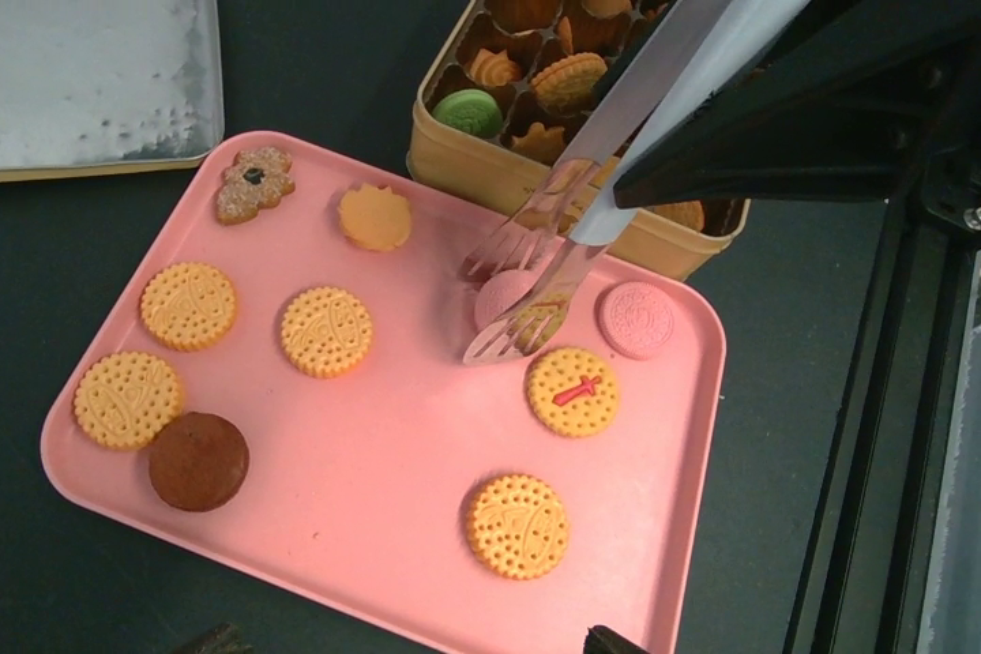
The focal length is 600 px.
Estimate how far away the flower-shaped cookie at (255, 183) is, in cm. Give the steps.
Physical span ≈ 3.9 cm
Edges: (220, 191), (291, 177)
Span in pixels = √((291 - 220)² + (191 - 177)²) = 72 px
Depth = focal length × physical span / span in pixels = 600 × 3.9 / 72 = 32.5 cm
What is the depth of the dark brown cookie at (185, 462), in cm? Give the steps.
Physical span ≈ 4.4 cm
Edges: (149, 462), (248, 462)
Span in pixels = 248 - 149 = 99 px
Depth = focal length × physical span / span in pixels = 600 × 4.4 / 99 = 26.7 cm
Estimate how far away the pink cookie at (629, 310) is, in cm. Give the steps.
Physical span ≈ 4.0 cm
Edges: (610, 291), (663, 344)
Span in pixels = √((663 - 610)² + (344 - 291)²) = 75 px
Depth = focal length × physical span / span in pixels = 600 × 4.0 / 75 = 32.0 cm
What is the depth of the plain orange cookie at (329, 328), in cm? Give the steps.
Physical span ≈ 4.6 cm
Edges: (289, 359), (362, 304)
Span in pixels = √((362 - 289)² + (359 - 304)²) = 91 px
Depth = focal length × physical span / span in pixels = 600 × 4.6 / 91 = 30.3 cm
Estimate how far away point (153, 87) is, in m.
0.352
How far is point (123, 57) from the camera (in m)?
0.357
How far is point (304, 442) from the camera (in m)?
0.289
